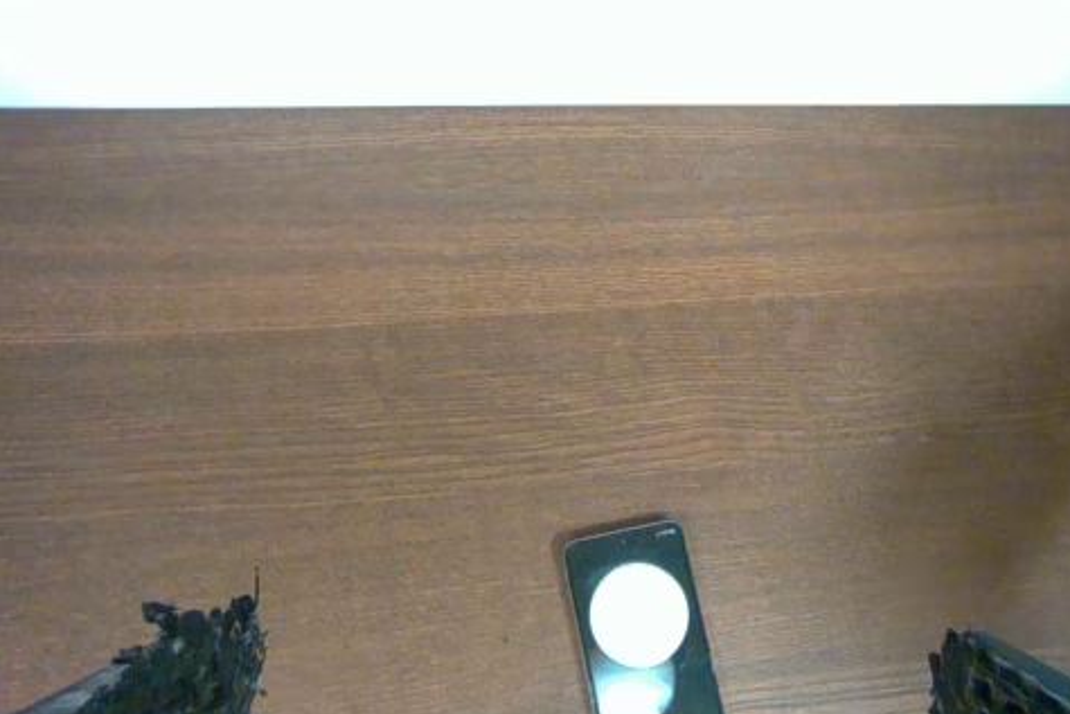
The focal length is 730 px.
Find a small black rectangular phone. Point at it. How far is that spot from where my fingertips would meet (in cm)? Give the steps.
Where the fingertips would meet: pixel (604, 665), depth ≈ 9.5 cm
Small black rectangular phone: pixel (627, 564), depth ≈ 42.3 cm
Ahead = object depth − fingertip depth = 42.3 − 9.5 = 32.8 cm
Right of the fingertips ≈ 1.0 cm
Down from the fingertips ≈ 5.7 cm
Distance = √(ahead² + right² + down²) = √(32.8² + 1.0² + 5.7²) = 33.3 cm
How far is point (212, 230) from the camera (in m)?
0.435
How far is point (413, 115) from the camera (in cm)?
47.6
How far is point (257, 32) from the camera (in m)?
0.404
